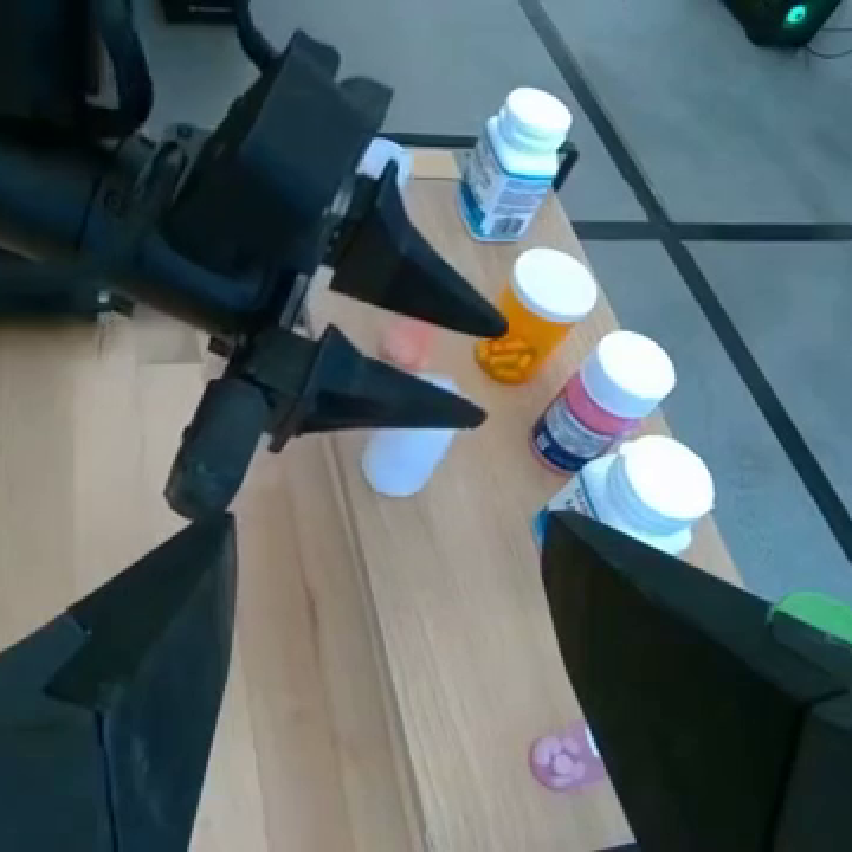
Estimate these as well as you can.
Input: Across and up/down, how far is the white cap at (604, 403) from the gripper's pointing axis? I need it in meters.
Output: 0.120 meters right / 0.060 meters down.
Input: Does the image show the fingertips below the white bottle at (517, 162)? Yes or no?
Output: Yes.
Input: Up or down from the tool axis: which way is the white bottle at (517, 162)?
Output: Up.
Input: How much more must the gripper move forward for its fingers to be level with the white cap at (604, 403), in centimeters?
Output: 23.5 centimeters.
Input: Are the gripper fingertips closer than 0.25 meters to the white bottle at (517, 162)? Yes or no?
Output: No.
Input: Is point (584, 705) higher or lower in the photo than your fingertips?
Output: Lower.
